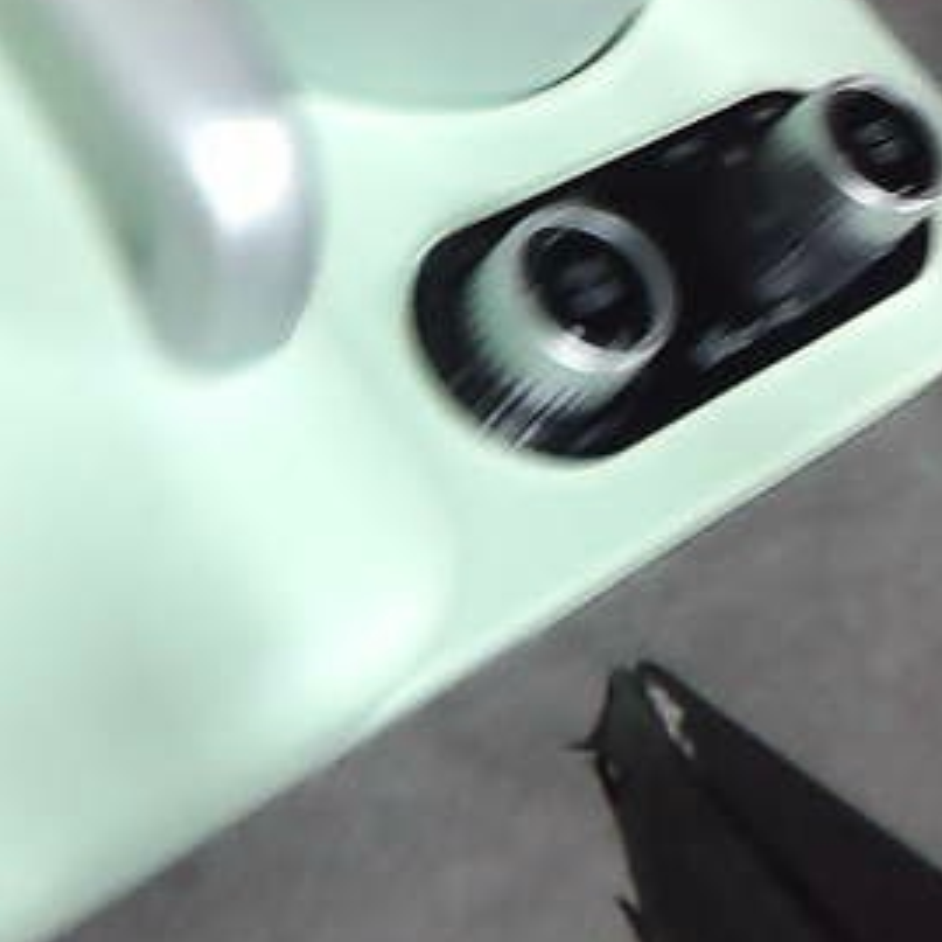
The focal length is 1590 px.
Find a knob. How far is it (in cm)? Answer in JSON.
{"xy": [572, 302], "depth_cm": 27.6}
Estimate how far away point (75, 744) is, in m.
0.201
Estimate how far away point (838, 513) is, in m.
0.367
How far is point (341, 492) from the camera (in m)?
0.230
